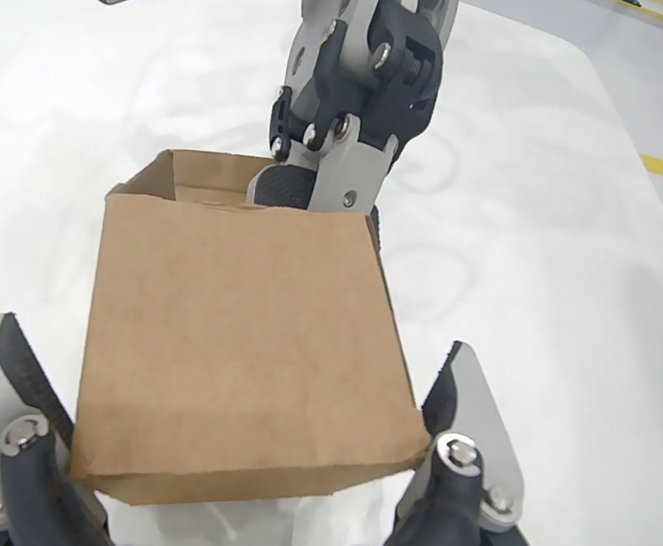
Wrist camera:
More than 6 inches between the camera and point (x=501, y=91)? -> yep
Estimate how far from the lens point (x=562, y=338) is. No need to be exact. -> 10 inches
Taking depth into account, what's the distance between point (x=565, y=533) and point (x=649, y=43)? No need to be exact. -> 119 inches
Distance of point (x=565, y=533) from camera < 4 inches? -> nope
